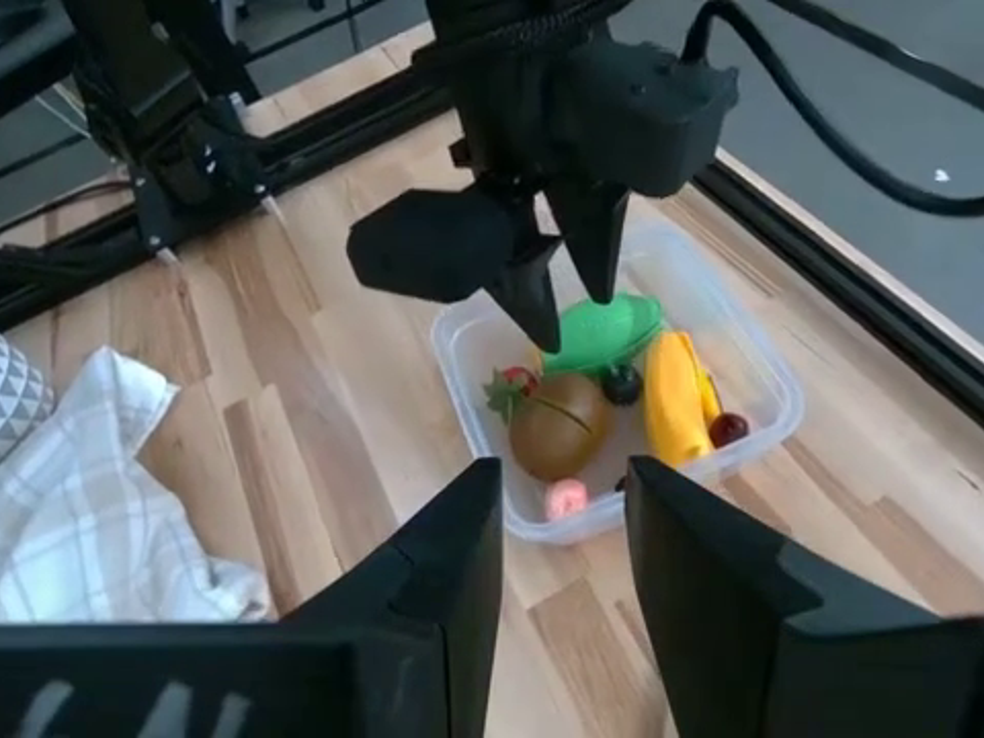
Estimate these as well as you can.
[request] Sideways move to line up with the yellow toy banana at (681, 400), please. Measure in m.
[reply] 0.088 m right
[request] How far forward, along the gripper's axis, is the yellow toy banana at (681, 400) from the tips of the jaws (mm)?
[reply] 256 mm
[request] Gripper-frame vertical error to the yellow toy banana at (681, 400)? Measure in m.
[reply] 0.095 m down
